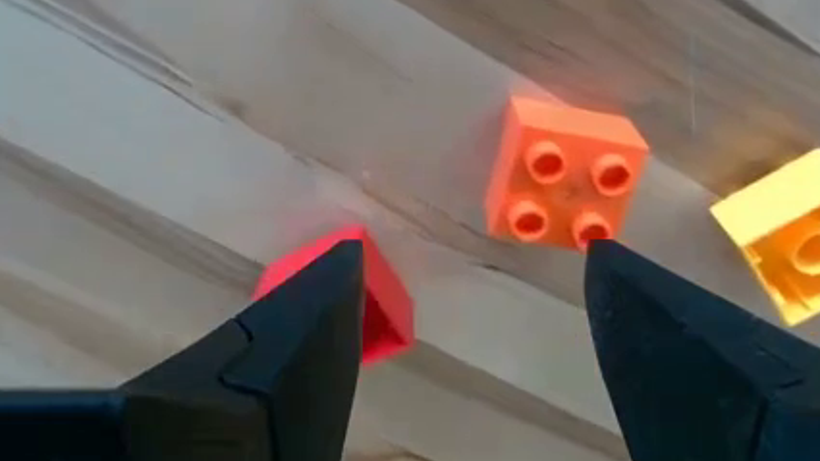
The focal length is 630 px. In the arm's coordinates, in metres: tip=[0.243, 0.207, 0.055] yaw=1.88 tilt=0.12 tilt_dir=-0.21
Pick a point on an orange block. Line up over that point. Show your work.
Orange block: pixel (568, 170)
Where the gripper would land: (476, 120)
Offset right in the image ≈ 0.022 m
Offset up in the image ≈ -0.004 m
Image right, in the arm's axes = (cos(yaw), sin(yaw)) = (cos(1.88), sin(1.88)) = (-0.304, 0.953)
Image up, in the arm's axes = (-sin(yaw), cos(yaw)) = (-0.953, -0.304)
Move = offset right · image right + offset up · image up = 0.022 · (-0.304, 0.953) + (-0.004) · (-0.953, -0.304) = (-0.003, 0.022) m
Goal = tip + move = (0.243, 0.207) + (-0.003, 0.022) = (0.240, 0.229) m
Length of the move = √((-0.003)² + 0.022²) = 0.022 m
Lined up to begin with (within 0.02 m)? 0.022 ≥ 0.02, so no
